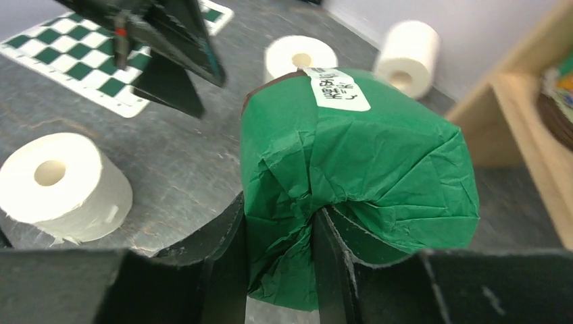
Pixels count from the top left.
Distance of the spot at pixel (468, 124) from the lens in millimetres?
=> Roughly 393 millimetres.
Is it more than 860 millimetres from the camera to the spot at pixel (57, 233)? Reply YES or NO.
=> NO
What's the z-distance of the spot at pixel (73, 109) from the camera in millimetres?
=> Looks like 491 millimetres.
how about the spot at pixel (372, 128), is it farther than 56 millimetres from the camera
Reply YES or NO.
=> YES
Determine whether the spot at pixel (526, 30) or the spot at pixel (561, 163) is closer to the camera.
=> That would be the spot at pixel (561, 163).
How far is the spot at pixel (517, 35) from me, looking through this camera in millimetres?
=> Roughly 467 millimetres.
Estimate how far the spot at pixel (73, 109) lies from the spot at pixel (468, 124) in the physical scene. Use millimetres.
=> About 617 millimetres.
